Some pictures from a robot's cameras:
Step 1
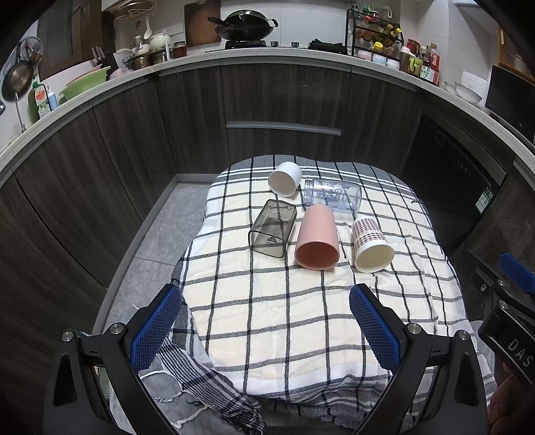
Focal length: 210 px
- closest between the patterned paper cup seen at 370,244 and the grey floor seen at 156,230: patterned paper cup
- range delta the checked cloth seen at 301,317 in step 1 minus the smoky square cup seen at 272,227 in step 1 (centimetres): -7.6
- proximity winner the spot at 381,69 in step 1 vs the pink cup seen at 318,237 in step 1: pink cup seen at 318,237 in step 1
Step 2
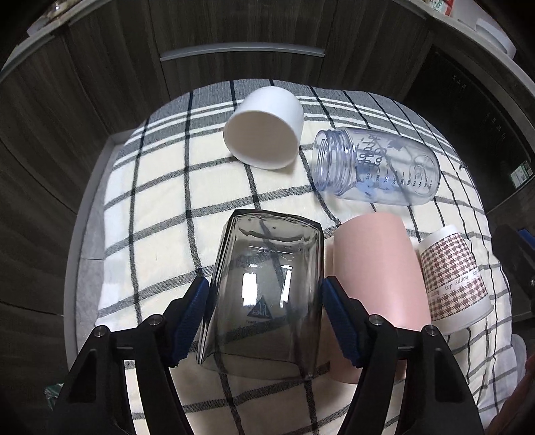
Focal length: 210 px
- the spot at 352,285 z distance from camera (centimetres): 11.2
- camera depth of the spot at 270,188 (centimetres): 19.1
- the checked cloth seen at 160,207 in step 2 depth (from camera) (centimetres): 17.5
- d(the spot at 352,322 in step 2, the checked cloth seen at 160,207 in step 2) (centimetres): 17.8
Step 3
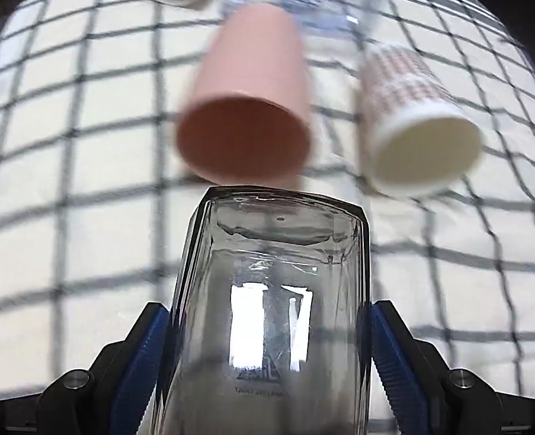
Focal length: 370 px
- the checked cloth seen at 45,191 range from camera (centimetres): 19.6
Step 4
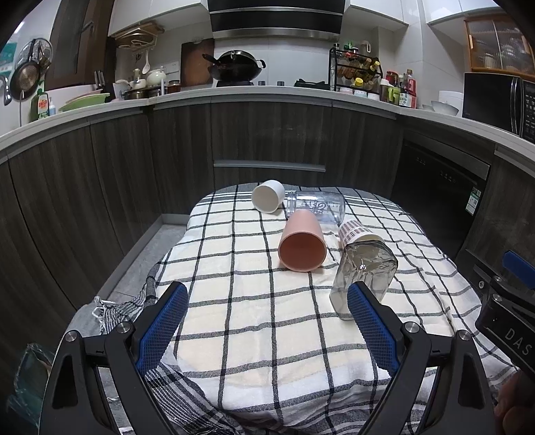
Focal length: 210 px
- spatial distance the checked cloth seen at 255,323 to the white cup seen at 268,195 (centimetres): 29.8
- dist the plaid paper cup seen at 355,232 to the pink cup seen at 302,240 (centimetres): 9.0
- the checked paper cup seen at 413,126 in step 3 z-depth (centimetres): 17.4
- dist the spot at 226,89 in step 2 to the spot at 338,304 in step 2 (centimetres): 31.8
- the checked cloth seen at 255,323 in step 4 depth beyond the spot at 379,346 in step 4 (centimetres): 17.9
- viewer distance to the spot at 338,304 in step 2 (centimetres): 8.5
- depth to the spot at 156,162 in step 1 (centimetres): 101.5
